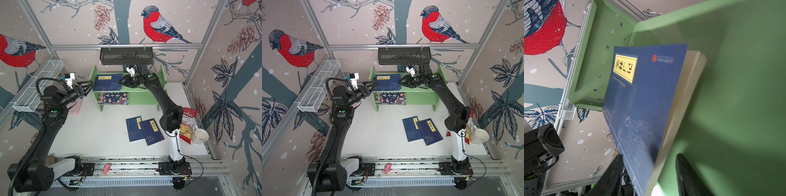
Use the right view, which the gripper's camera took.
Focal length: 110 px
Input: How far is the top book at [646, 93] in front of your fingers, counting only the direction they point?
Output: roughly 3.9 centimeters
